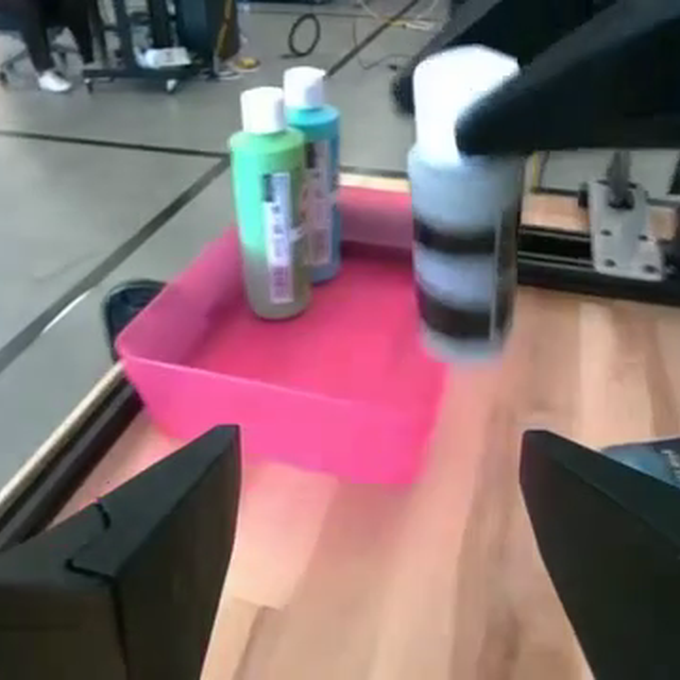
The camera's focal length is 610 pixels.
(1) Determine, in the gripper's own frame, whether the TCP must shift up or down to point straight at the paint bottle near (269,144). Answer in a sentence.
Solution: In the gripper's frame, pointing straight at the paint bottle near (269,144) requires the gripper to move up.
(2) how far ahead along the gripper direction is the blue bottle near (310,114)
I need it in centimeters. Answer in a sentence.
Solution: Counting only the direction the gripper points, the blue bottle near (310,114) is ahead of the jaw tips by 36.8 centimeters.
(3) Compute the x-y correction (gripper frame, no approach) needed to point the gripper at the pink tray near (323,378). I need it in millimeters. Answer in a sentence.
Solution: The in-plane displacement from the gripper axis to the pink tray near (323,378) amounts to 13 millimeters left and 109 millimeters down.
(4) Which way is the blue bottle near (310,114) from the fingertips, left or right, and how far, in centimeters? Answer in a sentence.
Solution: Compared with the fingertips, the blue bottle near (310,114) sits off to the side by 2.3 centimeters left.
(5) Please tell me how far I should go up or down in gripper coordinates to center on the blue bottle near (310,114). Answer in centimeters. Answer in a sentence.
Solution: For the arm to point straight at the blue bottle near (310,114), its up/down shift in gripper coordinates is 6.2 centimeters up.
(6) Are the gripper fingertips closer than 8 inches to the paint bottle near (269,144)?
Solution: nope
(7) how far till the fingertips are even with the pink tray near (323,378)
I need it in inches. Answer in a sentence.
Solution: The forward distance from the fingertips along the tool axis to the pink tray near (323,378) is 11.5 inches.
